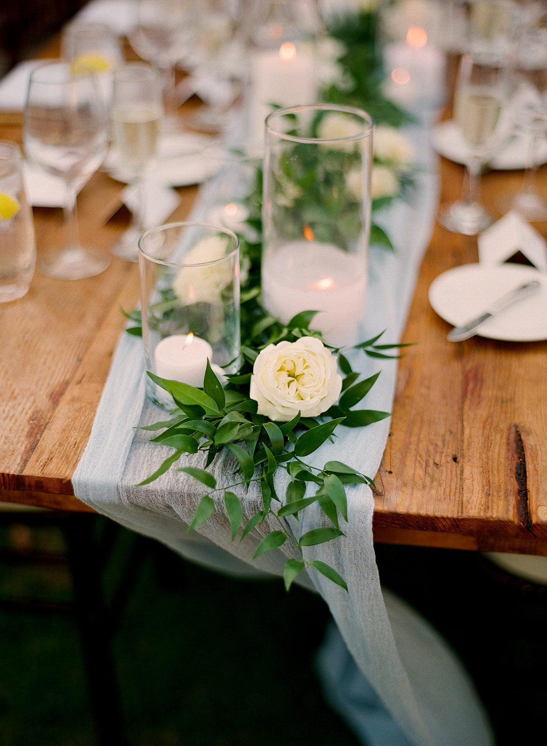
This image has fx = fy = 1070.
range to the lit candle at (317, 288)	100 centimetres
the white pillar candle at (280, 84) longest dimension	14 centimetres
the tall glass hurricane vase at (318, 216)–the stemmed wine glass at (66, 152) distance	28 centimetres
the white pillar candle at (280, 84) real width	9 centimetres
